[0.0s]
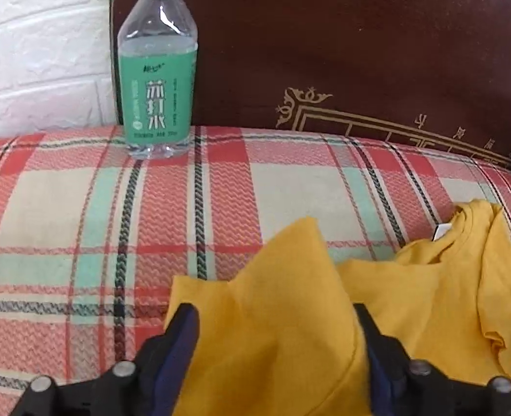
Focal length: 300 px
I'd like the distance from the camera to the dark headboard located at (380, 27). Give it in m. 0.217 m
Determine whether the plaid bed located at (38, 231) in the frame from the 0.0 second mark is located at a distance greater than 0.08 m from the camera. yes
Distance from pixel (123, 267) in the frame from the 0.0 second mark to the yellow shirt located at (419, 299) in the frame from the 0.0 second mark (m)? 0.178 m
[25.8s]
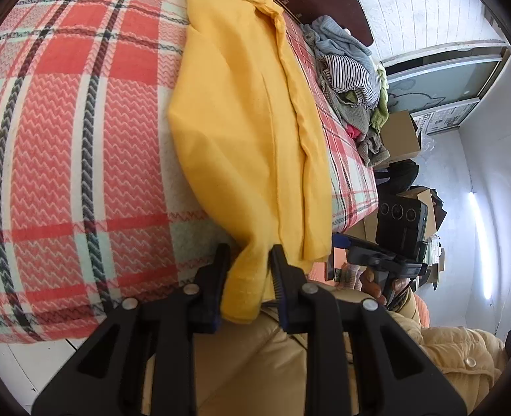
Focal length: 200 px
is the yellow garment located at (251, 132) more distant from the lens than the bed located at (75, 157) yes
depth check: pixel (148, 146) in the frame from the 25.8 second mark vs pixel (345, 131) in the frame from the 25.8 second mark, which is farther pixel (345, 131) in the frame from the 25.8 second mark
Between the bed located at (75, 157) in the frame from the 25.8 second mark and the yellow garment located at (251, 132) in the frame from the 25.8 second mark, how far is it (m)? 0.119 m
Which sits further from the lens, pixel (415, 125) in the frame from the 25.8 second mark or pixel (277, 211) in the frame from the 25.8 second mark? pixel (415, 125) in the frame from the 25.8 second mark
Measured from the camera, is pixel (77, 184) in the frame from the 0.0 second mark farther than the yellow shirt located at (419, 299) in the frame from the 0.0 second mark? yes
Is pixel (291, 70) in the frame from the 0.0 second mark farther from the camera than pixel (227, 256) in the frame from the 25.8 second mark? yes
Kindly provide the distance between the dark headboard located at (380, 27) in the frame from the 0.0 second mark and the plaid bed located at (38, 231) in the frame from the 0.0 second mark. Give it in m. 0.321 m
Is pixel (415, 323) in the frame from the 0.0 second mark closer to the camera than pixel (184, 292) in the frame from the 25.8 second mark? no
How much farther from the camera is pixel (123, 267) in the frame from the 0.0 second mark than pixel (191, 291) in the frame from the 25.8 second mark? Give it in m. 0.090 m
